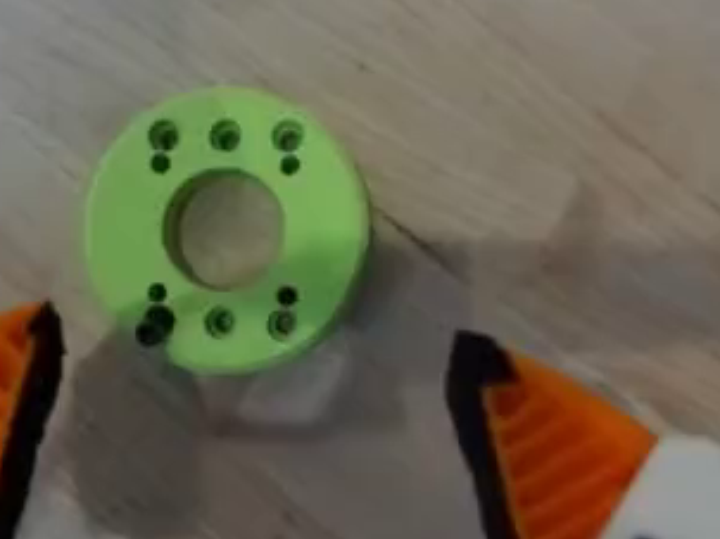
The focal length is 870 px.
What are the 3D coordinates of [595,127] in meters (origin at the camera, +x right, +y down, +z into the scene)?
(0.073, -0.045, 0.288)

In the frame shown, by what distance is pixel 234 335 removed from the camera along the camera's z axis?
0.261 m

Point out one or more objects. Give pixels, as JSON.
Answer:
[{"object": "lime-green ring", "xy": [226, 231]}]

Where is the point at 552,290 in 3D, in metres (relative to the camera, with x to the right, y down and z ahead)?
(0.060, 0.007, 0.285)

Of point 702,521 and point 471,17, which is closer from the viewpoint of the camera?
point 702,521

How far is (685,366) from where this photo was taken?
11.27 inches

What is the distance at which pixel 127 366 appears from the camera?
0.912 feet

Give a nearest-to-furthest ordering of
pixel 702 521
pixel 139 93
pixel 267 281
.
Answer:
pixel 702 521 < pixel 267 281 < pixel 139 93

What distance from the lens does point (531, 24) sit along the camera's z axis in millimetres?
289

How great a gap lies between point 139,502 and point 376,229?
118 millimetres

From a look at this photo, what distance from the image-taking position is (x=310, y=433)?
0.280 metres

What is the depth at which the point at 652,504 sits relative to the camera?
0.176 metres

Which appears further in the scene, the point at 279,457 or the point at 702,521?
the point at 279,457

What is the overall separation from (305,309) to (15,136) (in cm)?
11.5

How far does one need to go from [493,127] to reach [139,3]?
12.2 cm

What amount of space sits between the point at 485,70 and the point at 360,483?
0.138 m

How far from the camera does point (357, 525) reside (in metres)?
0.279

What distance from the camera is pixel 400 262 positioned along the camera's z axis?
0.284 m
